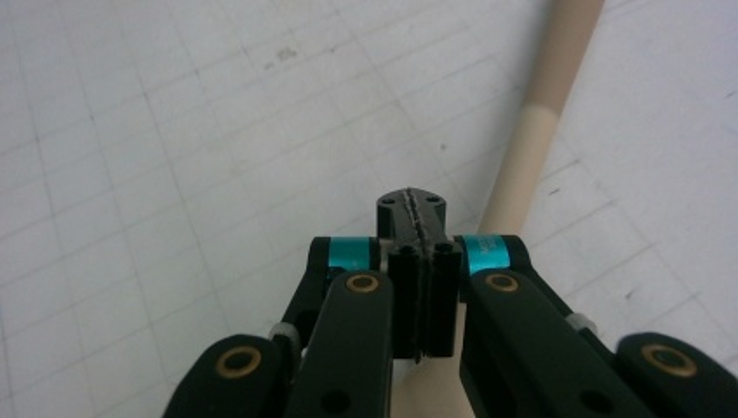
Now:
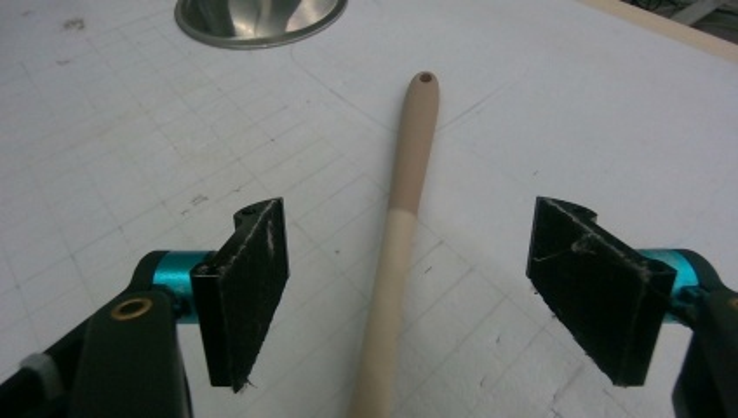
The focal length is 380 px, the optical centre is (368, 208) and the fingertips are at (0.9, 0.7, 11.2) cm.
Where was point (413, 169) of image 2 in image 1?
[562, 60]
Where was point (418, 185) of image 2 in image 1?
[565, 82]
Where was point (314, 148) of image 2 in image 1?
[432, 13]
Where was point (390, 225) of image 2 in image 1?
[525, 123]
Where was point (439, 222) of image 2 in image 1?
[579, 136]
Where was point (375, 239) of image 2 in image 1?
[494, 140]
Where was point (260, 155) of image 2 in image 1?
[364, 11]
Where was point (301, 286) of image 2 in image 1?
[393, 180]
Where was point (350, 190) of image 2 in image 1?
[471, 74]
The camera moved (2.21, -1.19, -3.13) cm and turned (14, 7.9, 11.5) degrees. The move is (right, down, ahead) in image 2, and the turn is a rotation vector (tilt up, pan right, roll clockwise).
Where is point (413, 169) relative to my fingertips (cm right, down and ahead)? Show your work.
Match in image 1: (562, 60)
Lens distortion: small
Without the rotation = (562, 60) rotated by (-14, -7.9, -11.5) degrees = (469, 138)
Shift in x = 469 - 413 = 56 px
Pixels from centre = 469 - 368 = 101 px
Depth = (focal length * move right - pixels from centre * move ahead) / shift = (380 * 2.21 - 101 * (-3.13)) / 56 = (839.8 - (-316.13)) / 56 = 1155.93 / 56 = 20.6 cm
Right of the camera = (x - centre x) * depth / focal length = (413 - 368) * 20.6 / 380 = 2.4 cm
Down from the camera = (y - centre y) * depth / focal length = (169 - 208) * 20.6 / 380 = -2.1 cm
Offset = (right, down, depth) - fingertips = (2.4, -2.1, 20.6) - (0.9, 0.7, 11.2) = (1.5, -2.8, 9.4) cm
Between the fingers? no
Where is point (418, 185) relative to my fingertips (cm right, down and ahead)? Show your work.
Match in image 1: (565, 82)
Lens distortion: small
Without the rotation = (565, 82) rotated by (-14, -7.9, -11.5) degrees = (477, 155)
Shift in x = 477 - 418 = 59 px
Pixels from centre = 477 - 368 = 109 px
Depth = (focal length * move right - pixels from centre * move ahead) / shift = (380 * 2.21 - 109 * (-3.13)) / 59 = (839.8 - (-341.17)) / 59 = 1180.97 / 59 = 20.0 cm
Right of the camera = (x - centre x) * depth / focal length = (418 - 368) * 20.0 / 380 = 2.6 cm
Down from the camera = (y - centre y) * depth / focal length = (185 - 208) * 20.0 / 380 = -1.2 cm
Offset = (right, down, depth) - fingertips = (2.6, -1.2, 20.0) - (0.9, 0.7, 11.2) = (1.7, -1.9, 8.8) cm
Between the fingers? no
